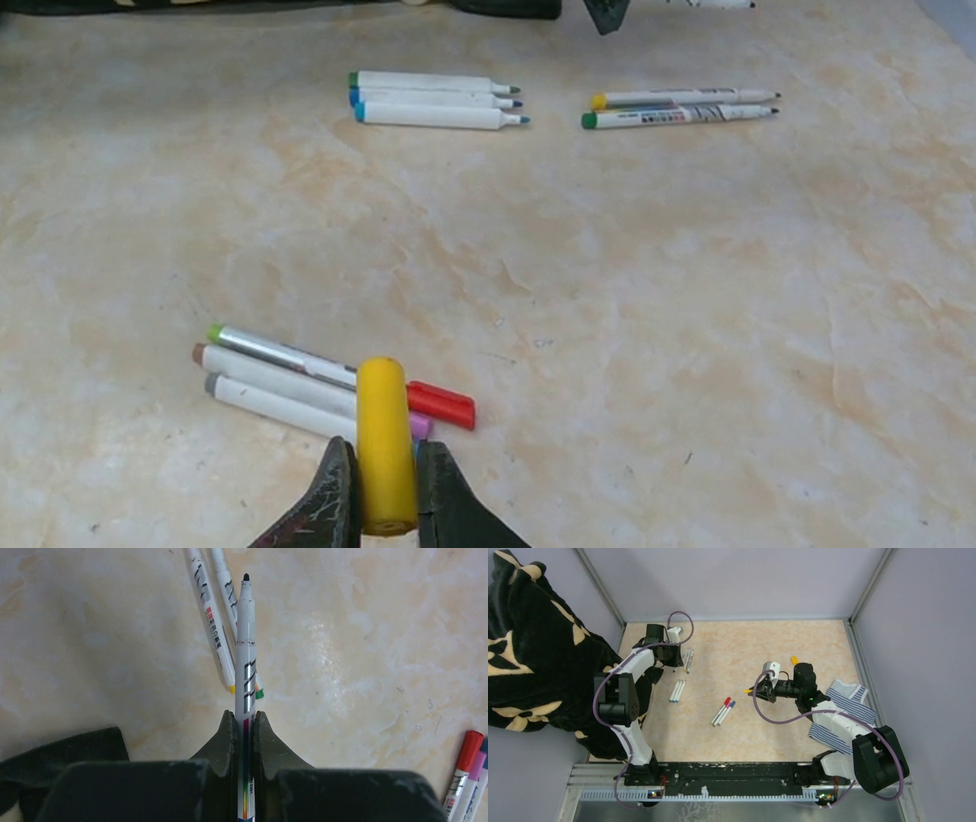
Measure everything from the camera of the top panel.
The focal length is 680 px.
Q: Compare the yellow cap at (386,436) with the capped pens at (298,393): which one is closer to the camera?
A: yellow cap
